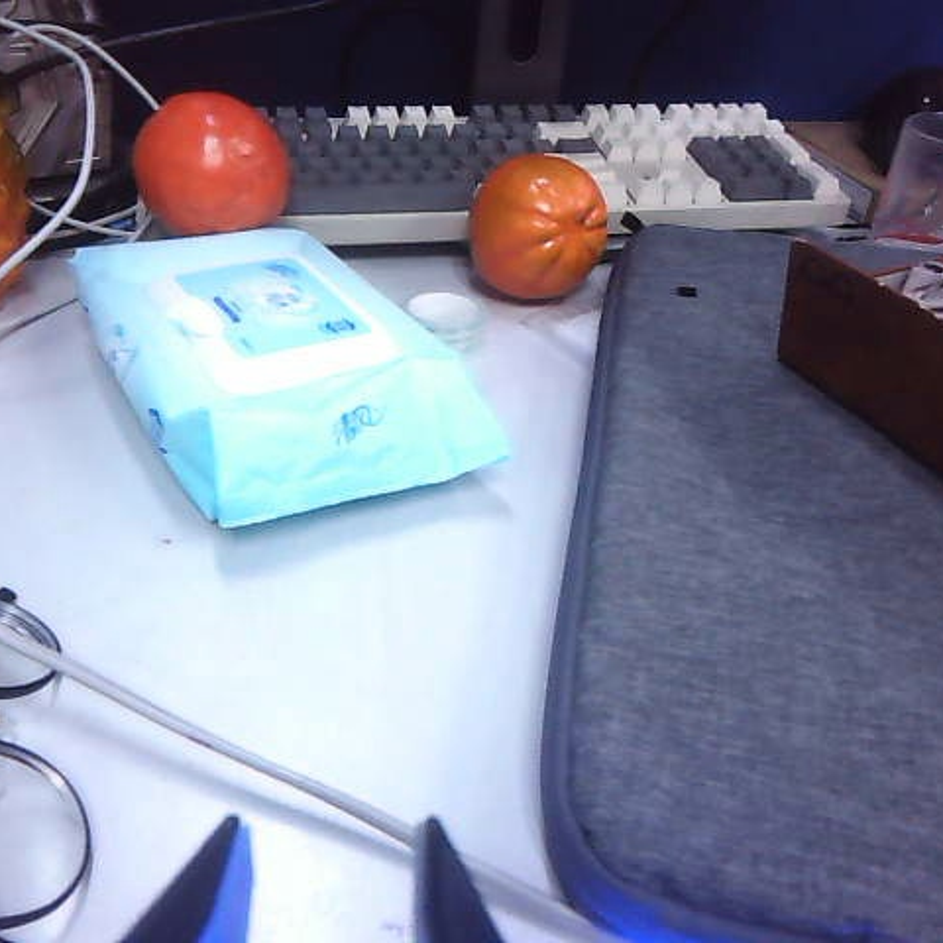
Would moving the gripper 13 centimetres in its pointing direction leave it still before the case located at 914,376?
yep

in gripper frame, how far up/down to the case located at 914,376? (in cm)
down 4.9

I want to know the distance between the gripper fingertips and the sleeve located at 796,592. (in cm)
22.9

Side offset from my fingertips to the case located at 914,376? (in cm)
right 18.9

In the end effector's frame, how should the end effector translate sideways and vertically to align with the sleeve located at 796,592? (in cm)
right 12.7, down 9.1

